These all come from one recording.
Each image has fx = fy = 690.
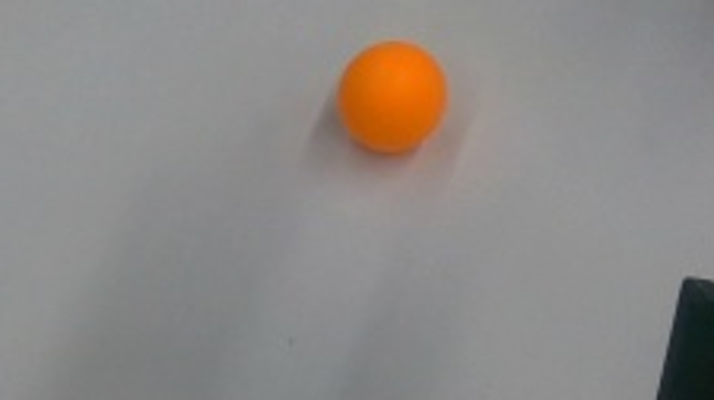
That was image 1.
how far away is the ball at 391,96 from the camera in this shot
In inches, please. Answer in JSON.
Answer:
{"value_in": 9.6}
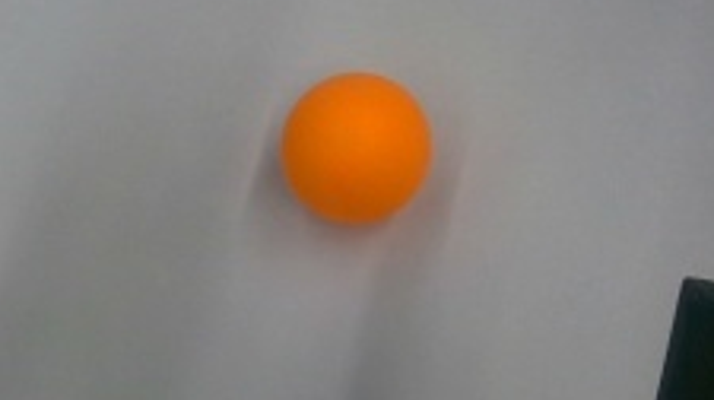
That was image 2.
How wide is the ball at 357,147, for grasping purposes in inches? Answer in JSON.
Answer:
{"value_in": 1.6}
